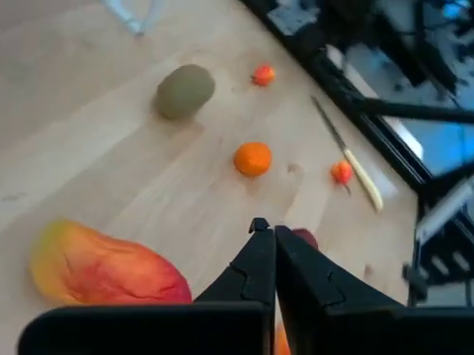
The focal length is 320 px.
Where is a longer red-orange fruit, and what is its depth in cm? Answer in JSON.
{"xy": [93, 269], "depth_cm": 20.0}
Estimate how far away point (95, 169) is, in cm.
28.0
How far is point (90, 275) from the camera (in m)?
0.20
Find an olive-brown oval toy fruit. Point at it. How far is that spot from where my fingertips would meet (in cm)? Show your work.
Where the fingertips would meet: pixel (271, 236), depth ≈ 11.0 cm
Olive-brown oval toy fruit: pixel (187, 88), depth ≈ 33.1 cm
Forward = object depth - fingertip depth = 33.1 - 11.0 = 22.1 cm
Right of the fingertips ≈ -6.7 cm
Down from the fingertips ≈ -11.5 cm
Distance = √(forward² + right² + down²) = √(22.1² + (-6.7)² + (-11.5)²) = 25.8 cm
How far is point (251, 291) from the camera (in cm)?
6.3
